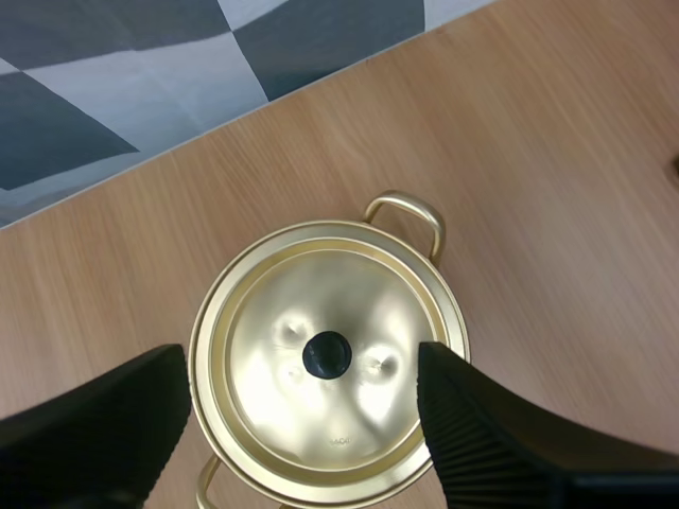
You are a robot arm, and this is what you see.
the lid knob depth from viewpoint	22.6 centimetres
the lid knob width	2.9 centimetres
